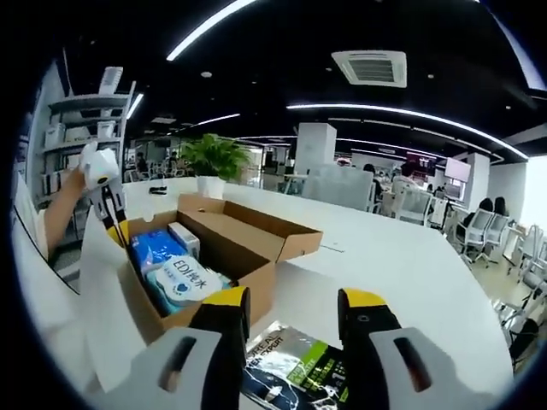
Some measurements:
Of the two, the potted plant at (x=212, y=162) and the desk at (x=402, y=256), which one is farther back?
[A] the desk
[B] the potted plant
[B]
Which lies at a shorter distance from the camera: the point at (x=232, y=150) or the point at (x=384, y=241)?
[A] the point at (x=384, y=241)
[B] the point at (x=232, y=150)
[A]
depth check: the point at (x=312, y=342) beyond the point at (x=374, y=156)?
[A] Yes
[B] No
[B]
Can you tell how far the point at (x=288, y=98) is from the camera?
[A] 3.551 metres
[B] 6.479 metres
[A]
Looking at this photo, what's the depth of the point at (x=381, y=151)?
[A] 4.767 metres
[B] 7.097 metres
[A]
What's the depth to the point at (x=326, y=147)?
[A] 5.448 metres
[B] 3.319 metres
[A]
